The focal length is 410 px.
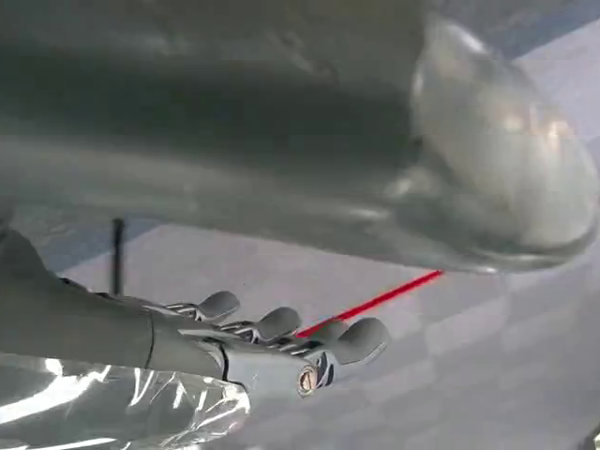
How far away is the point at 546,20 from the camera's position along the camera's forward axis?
1.26 meters

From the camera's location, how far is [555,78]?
1.44 m

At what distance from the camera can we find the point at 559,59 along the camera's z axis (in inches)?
54.53

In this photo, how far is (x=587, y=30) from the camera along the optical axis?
4.373ft

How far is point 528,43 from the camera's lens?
1306 mm

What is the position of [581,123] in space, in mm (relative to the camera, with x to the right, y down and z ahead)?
(1111, -402, 1641)

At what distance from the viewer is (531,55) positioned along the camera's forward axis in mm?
1345

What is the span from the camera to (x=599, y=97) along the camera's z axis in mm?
1564

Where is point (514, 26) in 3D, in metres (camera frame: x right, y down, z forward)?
(0.643, -0.598, 1.245)

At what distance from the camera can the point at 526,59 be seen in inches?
53.00

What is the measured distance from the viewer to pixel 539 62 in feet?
4.50

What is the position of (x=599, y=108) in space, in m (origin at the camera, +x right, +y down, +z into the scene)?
(1.156, -0.452, 1.609)
